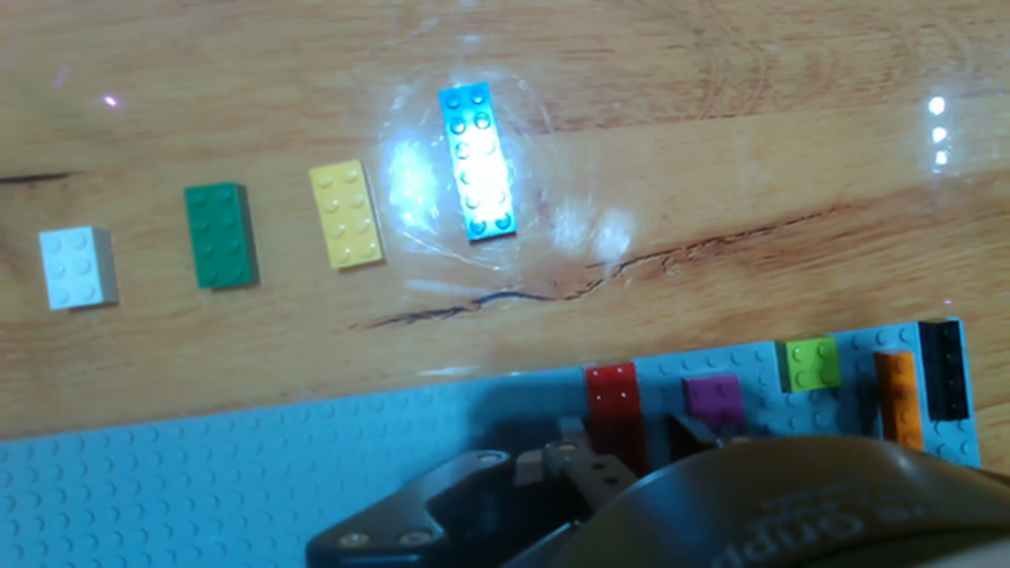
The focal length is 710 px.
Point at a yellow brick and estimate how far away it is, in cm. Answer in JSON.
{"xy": [341, 199], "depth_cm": 22.5}
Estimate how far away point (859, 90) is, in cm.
24.0
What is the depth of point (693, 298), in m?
0.239
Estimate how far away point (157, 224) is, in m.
0.233
